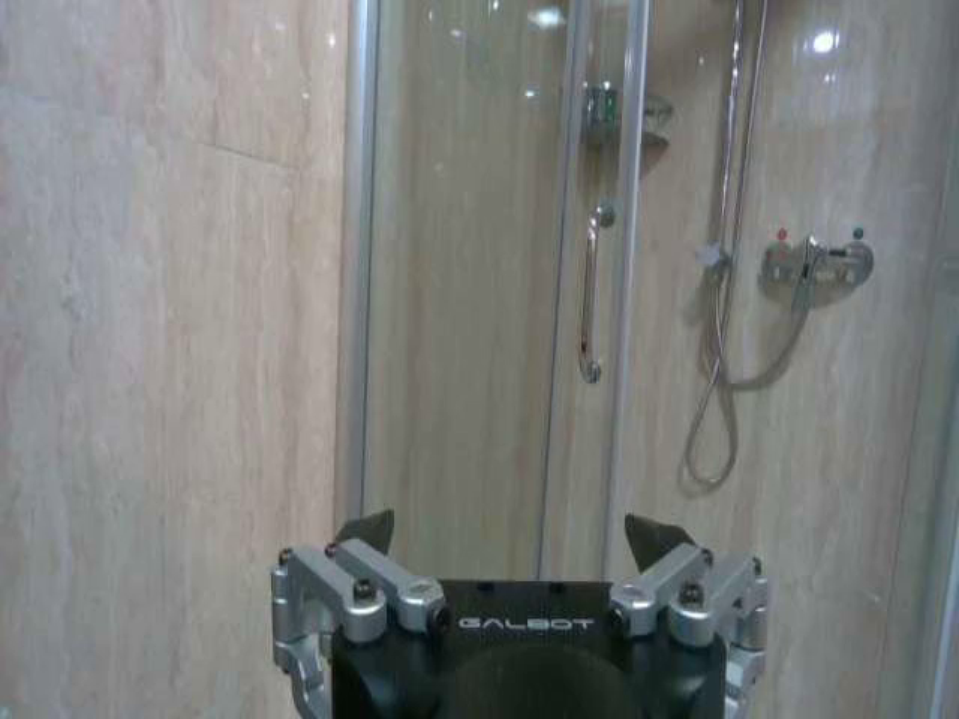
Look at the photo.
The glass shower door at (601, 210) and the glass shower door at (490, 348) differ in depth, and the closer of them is the glass shower door at (601, 210).
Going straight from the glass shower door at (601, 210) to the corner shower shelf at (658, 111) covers 88.2 centimetres.
